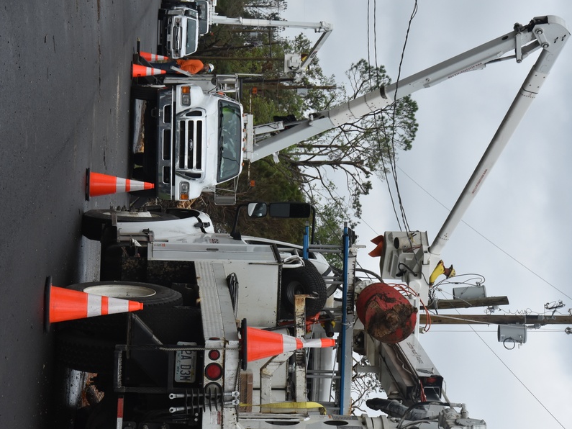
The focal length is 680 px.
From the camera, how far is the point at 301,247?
10.1 metres

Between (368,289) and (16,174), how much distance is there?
18.1ft

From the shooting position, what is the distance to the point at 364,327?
10361mm

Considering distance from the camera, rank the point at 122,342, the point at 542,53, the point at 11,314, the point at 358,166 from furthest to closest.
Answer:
the point at 358,166 → the point at 542,53 → the point at 122,342 → the point at 11,314

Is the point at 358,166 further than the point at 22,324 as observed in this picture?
Yes

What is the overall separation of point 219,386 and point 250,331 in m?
0.97

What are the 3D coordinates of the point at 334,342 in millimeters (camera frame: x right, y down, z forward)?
(667, 1740, 9304)

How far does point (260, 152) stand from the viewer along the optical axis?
13.6 meters

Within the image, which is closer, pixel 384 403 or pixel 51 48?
pixel 51 48

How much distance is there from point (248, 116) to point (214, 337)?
820 centimetres

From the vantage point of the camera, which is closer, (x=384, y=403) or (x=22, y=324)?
(x=22, y=324)

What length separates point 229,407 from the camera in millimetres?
5771

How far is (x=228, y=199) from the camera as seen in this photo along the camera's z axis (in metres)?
11.6

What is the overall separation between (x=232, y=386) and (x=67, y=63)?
4824mm

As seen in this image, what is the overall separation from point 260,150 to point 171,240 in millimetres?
5226

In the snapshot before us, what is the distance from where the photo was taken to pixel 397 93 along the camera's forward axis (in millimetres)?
12372

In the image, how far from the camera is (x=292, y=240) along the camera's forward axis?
34.3m

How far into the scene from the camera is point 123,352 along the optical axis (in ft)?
19.9

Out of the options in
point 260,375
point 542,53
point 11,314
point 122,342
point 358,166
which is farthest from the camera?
point 358,166

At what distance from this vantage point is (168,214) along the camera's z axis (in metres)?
10.7

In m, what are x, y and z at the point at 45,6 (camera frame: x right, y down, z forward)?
(-2.54, -2.19, 7.28)

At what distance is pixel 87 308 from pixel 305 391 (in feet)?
11.3

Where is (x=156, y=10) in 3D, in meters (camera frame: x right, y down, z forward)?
(-4.70, -7.41, 24.95)
